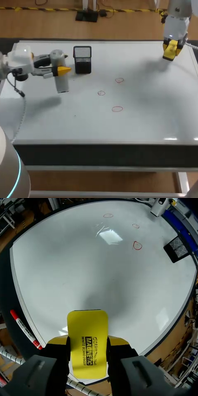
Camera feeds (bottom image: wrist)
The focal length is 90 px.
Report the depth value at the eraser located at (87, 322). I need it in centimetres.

Approximately 9.2 centimetres.

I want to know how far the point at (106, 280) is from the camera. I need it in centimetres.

It's roughly 18.7 centimetres from the lens.

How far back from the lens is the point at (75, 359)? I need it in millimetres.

80 millimetres or so.

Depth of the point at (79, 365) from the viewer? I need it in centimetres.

I'd estimate 7.9 centimetres.

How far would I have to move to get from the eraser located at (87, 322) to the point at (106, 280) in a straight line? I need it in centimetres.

I get 11.8 centimetres.

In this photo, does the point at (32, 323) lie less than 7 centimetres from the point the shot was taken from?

no

